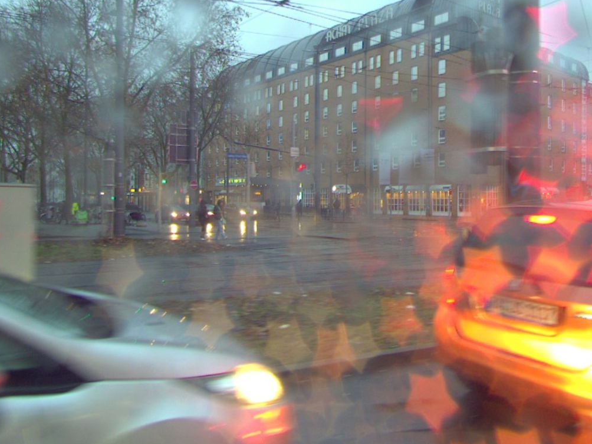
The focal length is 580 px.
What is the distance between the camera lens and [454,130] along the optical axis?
7443 millimetres

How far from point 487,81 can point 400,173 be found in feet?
215

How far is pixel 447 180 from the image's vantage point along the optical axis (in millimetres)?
7637

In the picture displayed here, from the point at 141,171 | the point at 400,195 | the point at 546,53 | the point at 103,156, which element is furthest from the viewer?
the point at 400,195

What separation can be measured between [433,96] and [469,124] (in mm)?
68457

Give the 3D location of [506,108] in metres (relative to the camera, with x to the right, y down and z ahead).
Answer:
(2.59, -1.35, 7.26)

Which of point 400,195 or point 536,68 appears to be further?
point 400,195

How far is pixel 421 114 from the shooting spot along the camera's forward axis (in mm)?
73996

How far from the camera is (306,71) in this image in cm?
2187

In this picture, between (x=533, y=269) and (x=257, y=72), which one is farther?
(x=257, y=72)

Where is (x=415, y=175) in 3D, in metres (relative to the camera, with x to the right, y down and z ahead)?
(15.35, -5.88, 75.52)

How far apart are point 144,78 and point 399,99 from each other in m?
48.3

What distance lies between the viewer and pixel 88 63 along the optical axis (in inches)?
1347

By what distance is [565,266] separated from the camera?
152 inches

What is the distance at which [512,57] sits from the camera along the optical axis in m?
7.29

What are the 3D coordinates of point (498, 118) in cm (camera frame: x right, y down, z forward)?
(246, -123, 718)

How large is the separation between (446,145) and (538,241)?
11.2 feet

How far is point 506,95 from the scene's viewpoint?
7.32 metres

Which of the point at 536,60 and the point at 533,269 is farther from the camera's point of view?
the point at 536,60

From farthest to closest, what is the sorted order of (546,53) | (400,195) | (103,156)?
(400,195)
(103,156)
(546,53)

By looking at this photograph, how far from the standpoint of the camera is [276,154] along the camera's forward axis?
2219cm

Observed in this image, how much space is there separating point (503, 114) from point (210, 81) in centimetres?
3495

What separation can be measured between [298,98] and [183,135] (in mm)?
18867
